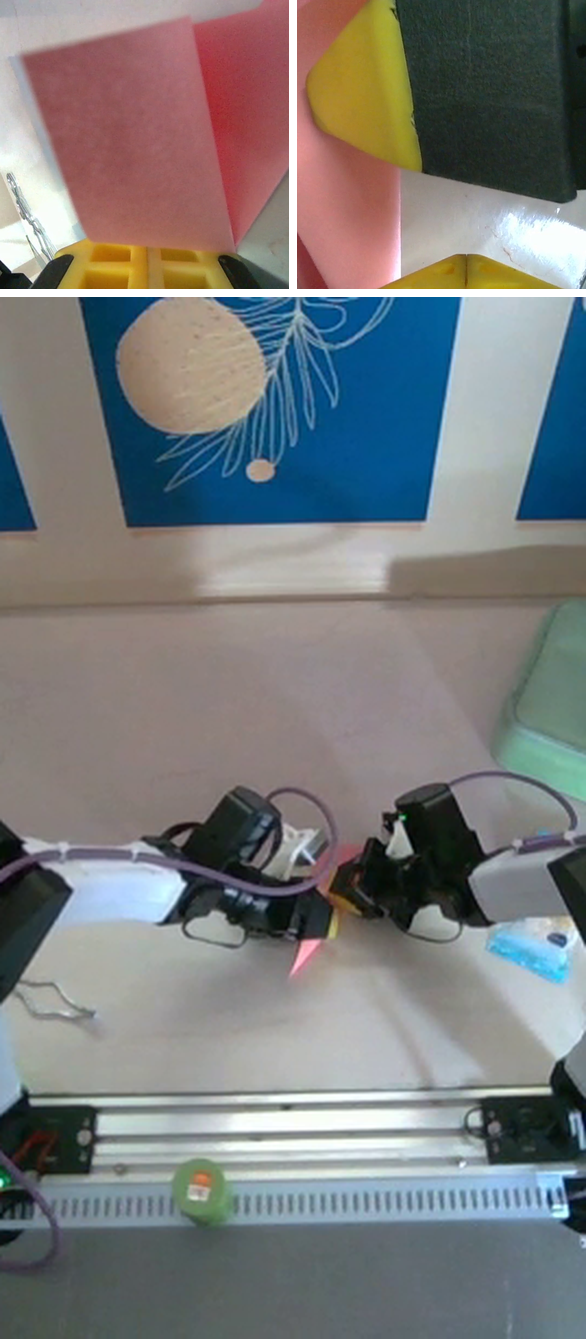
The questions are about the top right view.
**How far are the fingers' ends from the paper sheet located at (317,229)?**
1.9 in

